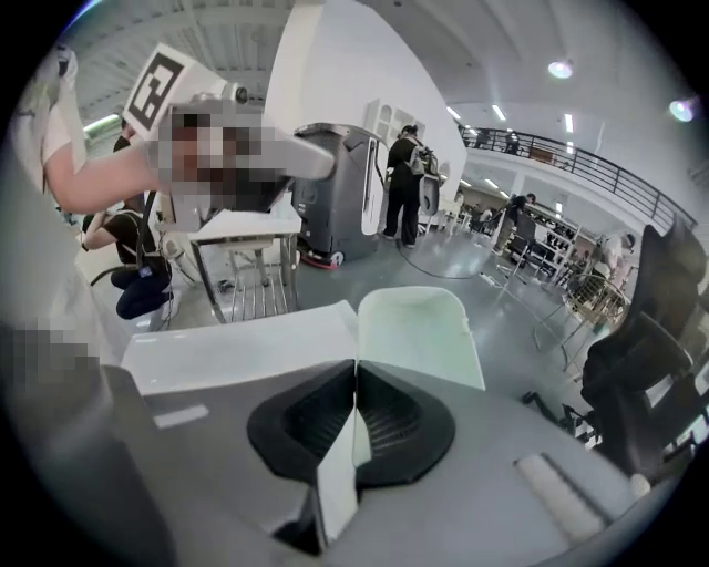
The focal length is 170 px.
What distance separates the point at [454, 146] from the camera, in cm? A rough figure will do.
About 259 centimeters from the camera.
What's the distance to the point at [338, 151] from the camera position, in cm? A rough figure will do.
91 centimeters.
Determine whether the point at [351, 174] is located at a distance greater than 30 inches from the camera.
yes
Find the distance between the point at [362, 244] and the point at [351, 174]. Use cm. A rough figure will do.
Looks like 59 centimeters.
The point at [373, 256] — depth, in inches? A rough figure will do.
It's roughly 65 inches from the lens.
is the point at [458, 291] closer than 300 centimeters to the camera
yes
